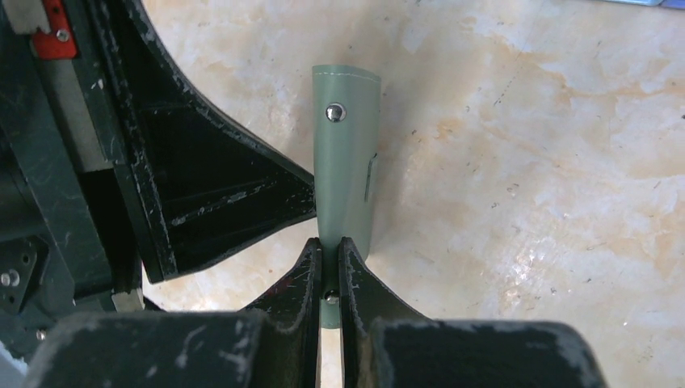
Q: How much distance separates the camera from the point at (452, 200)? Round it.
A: around 20 centimeters
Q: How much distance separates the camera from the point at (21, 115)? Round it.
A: around 8 centimeters
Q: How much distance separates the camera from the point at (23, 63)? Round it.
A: around 8 centimeters
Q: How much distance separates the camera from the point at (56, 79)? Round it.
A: around 8 centimeters
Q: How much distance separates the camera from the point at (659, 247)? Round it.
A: around 17 centimeters
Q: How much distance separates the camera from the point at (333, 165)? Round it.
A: around 13 centimeters
